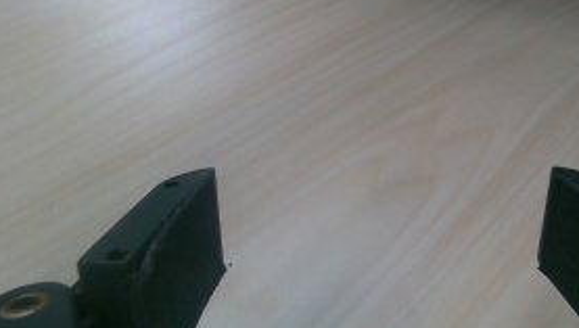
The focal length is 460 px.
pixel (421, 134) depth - 7.9 inches
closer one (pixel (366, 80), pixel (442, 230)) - pixel (442, 230)
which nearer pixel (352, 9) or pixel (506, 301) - pixel (506, 301)
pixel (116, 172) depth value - 7.6 inches
